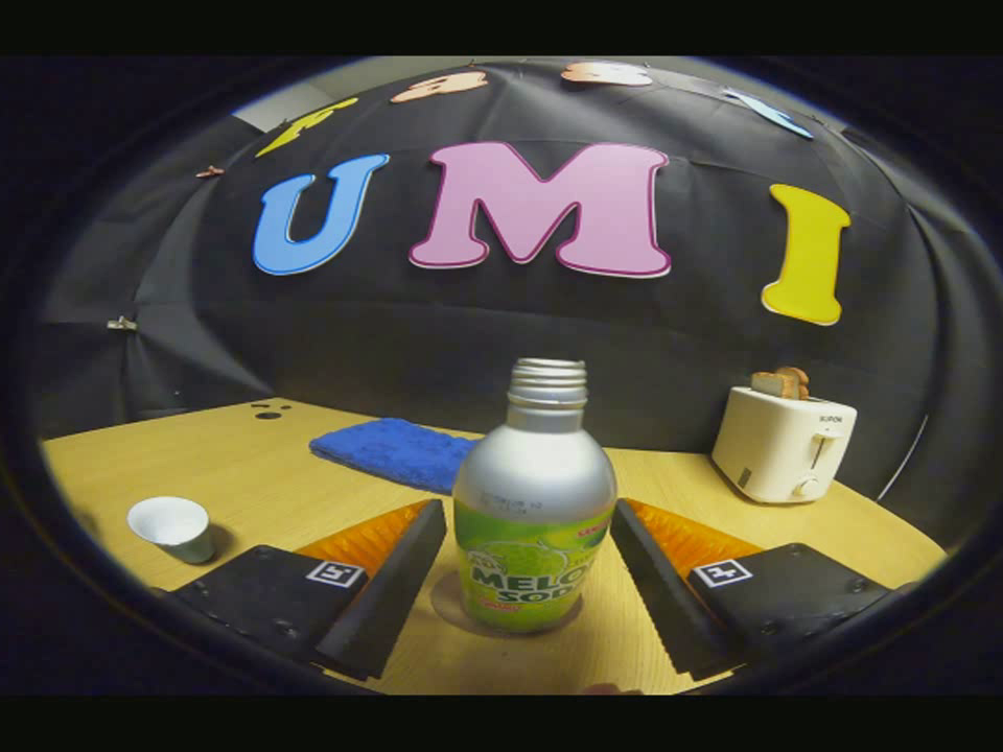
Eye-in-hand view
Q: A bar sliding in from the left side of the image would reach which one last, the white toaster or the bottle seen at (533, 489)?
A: The white toaster.
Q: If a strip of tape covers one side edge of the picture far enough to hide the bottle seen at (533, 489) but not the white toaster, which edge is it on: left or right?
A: Left.
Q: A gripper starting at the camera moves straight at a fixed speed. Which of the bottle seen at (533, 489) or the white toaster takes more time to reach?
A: The white toaster.
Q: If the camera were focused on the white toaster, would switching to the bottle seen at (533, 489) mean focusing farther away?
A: No.
